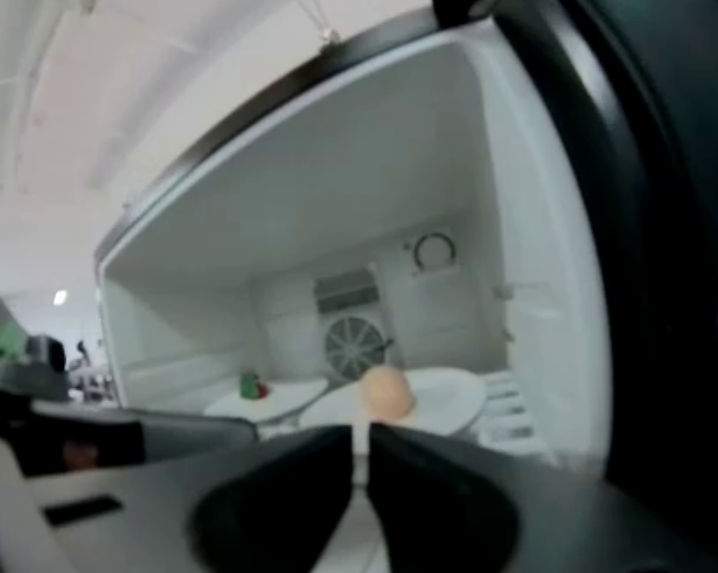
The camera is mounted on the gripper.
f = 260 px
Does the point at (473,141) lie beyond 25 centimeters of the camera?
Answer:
nope
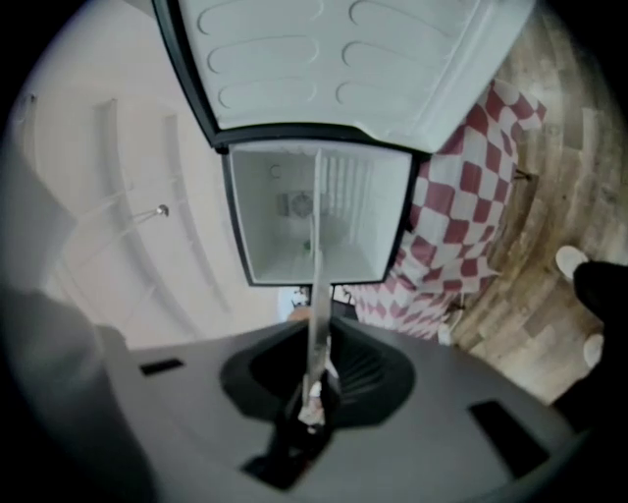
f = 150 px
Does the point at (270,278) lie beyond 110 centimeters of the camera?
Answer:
nope
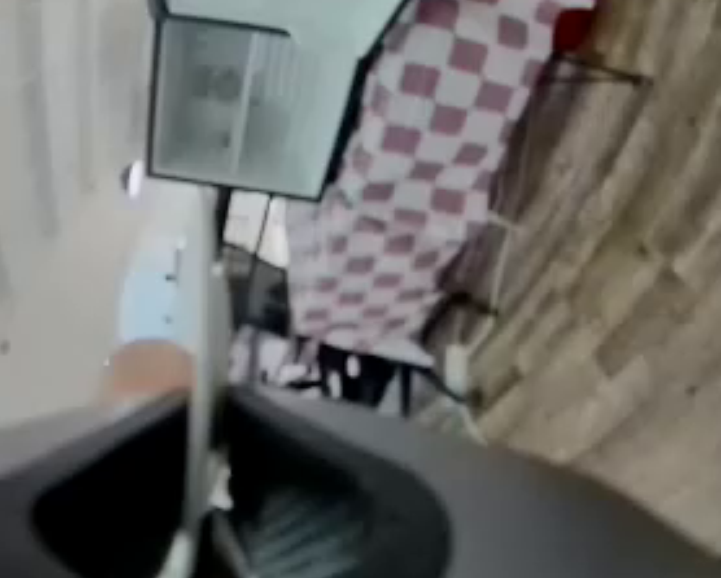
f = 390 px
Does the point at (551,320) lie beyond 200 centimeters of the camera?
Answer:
nope
